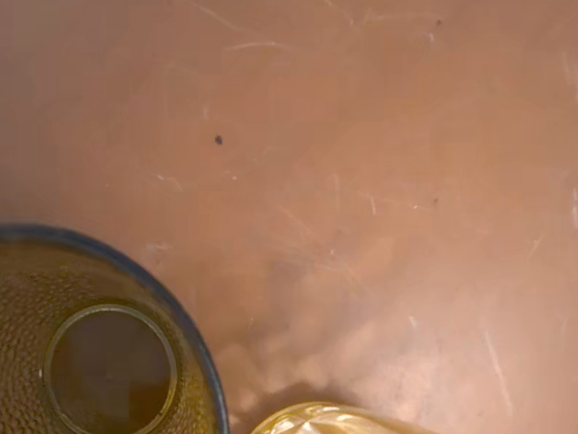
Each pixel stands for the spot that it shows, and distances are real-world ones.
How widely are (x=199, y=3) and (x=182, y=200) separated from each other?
0.186 ft

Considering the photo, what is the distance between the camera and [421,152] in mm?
176

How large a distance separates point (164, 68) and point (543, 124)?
0.406 feet

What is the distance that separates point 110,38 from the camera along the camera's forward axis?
162 millimetres

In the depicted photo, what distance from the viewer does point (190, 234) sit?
159mm

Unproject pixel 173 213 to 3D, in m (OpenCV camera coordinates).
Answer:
(-0.038, 0.000, 0.159)

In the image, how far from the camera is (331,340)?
16.3 centimetres

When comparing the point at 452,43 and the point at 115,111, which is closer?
the point at 115,111

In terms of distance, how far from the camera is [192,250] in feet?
0.520

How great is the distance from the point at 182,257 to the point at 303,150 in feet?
0.167

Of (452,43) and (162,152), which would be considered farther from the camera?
(452,43)

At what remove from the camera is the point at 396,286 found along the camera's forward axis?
0.554ft

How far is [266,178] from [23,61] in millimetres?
84

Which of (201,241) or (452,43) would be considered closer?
(201,241)

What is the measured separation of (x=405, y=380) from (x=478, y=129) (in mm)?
80

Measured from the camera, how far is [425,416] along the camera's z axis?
16.5 centimetres

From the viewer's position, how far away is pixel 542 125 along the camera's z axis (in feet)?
0.603

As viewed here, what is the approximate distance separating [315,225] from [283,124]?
0.104 feet

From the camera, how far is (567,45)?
18.8 cm

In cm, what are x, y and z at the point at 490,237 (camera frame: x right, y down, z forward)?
(6.5, 0.9, 17.6)

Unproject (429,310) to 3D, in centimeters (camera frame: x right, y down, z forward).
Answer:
(4.6, 3.1, 17.0)
